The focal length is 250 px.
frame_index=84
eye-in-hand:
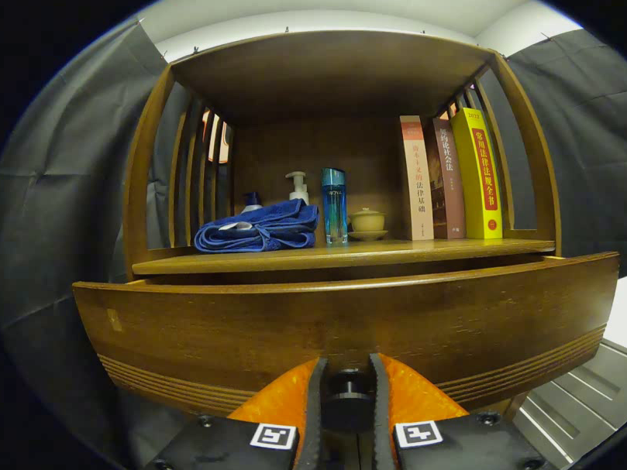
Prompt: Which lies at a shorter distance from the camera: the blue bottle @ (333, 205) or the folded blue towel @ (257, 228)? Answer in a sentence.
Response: The nearer one is the folded blue towel.

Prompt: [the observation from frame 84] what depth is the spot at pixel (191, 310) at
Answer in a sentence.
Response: Its depth is about 162 millimeters.

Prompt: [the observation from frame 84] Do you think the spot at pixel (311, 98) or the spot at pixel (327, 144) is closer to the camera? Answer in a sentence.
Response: That's the spot at pixel (311, 98).

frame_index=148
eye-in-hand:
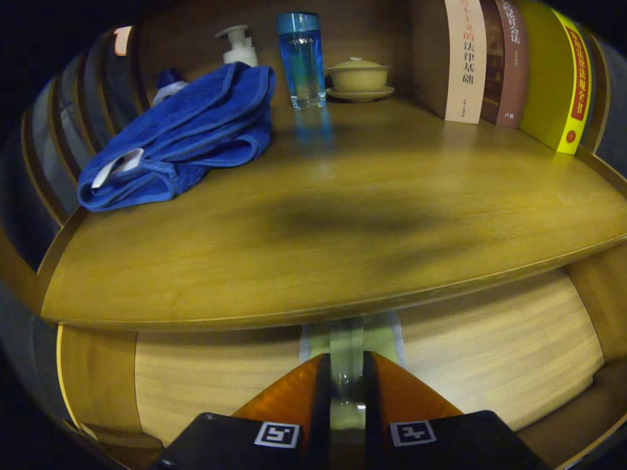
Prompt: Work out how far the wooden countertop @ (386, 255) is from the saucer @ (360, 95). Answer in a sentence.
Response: They're about 288 millimeters apart.

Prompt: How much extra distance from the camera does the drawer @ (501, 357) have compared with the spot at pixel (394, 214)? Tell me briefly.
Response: Approximately 36 millimeters.

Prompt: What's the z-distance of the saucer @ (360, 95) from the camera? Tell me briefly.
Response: 283 millimeters from the camera.

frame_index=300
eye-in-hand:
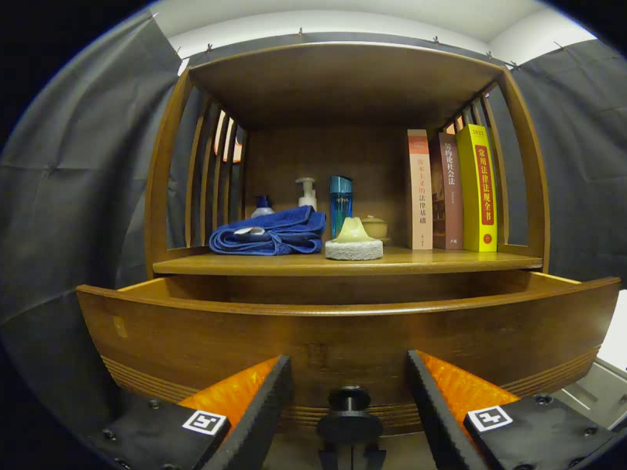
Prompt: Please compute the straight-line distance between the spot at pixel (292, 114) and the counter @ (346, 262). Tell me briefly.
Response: Around 523 millimeters, point to point.

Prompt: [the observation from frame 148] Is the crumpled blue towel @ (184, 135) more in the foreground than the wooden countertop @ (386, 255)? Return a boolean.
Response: false

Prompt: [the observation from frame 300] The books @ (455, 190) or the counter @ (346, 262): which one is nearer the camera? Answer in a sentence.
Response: It's the counter.

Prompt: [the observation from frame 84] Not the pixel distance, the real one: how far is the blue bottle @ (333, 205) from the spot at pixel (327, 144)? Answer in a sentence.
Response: It comes to 215 millimeters.

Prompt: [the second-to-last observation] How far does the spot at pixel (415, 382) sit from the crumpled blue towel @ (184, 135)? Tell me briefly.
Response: Around 219 millimeters.

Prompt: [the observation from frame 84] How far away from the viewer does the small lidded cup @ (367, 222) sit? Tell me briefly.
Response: 544 millimeters.

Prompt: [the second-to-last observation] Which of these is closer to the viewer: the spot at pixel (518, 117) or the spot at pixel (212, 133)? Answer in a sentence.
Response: The spot at pixel (212, 133) is the nearer one.

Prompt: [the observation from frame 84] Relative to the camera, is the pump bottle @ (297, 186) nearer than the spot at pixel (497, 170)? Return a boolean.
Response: false

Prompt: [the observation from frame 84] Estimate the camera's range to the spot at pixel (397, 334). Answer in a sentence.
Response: It's 147 millimeters away.

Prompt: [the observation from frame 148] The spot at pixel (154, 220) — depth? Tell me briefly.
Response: Close to 155 millimeters.

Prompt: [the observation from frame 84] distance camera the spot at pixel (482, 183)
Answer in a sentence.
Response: The depth is 357 millimeters.

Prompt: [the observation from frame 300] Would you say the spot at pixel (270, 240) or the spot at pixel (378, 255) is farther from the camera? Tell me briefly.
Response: Looks like the spot at pixel (270, 240).

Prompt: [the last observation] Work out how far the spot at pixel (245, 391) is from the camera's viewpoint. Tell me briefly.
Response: About 95 millimeters from the camera.

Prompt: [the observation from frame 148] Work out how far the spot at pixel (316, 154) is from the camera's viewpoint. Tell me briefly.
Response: 181 millimeters.

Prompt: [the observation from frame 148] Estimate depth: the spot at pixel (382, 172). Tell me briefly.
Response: Approximately 149 millimeters.

